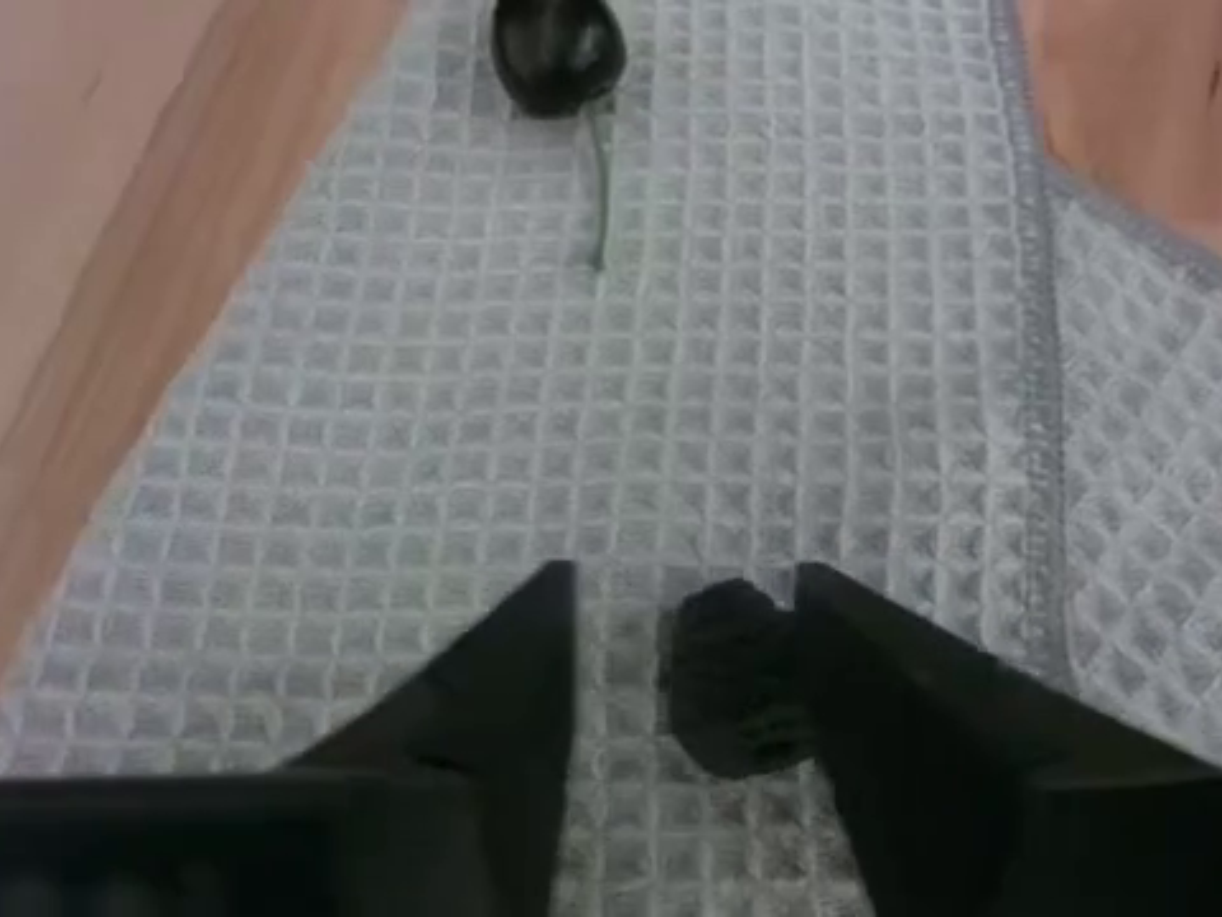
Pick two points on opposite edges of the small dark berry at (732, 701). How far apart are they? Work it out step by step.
Actual size: about 2.6 cm
Edges: (713, 587), (745, 776)
Size in the image = sqrt((745 - 713)^2 + (776 - 587)^2) = 192 px
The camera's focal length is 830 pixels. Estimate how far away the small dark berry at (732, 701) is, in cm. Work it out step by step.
Distance = focal length * actual size / size in the image = 830 * 2.6 / 192 = 11.2 cm
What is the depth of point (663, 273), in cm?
14.4
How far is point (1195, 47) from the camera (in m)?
0.159
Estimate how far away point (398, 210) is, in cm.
15.1
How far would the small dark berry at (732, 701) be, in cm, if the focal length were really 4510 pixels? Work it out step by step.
Distance = focal length * actual size / size in the image = 4510 * 2.6 / 192 = 61.1 cm
